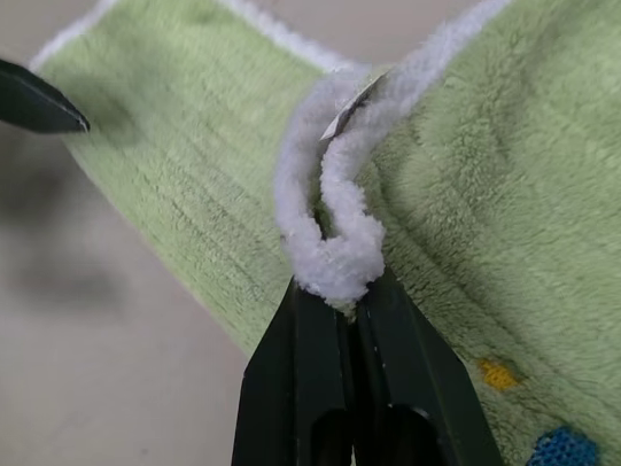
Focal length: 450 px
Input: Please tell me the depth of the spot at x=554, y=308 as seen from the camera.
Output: 4 inches
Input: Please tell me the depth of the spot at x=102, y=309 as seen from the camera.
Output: 7 inches
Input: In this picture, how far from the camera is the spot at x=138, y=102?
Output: 8 inches
